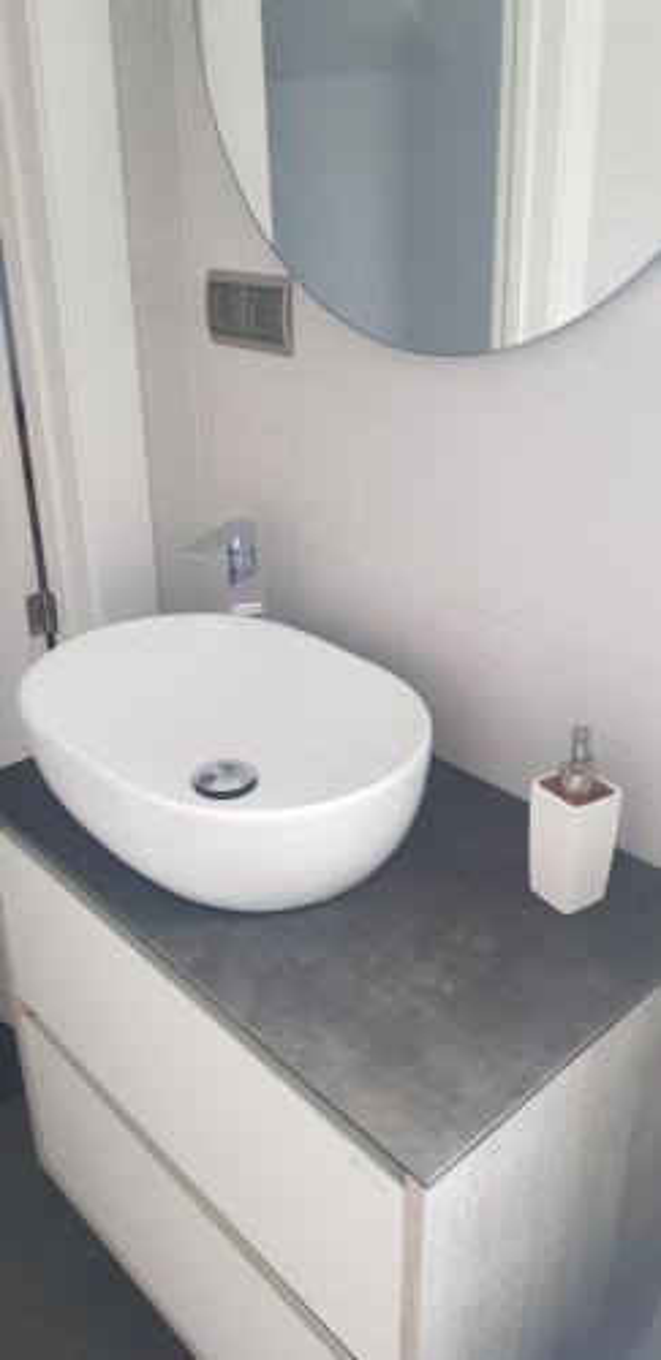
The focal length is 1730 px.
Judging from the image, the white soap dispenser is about 0.18m long.
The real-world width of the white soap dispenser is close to 0.08m.
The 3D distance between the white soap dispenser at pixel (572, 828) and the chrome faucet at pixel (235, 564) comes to 0.56m.
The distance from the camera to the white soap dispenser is 1.68m.
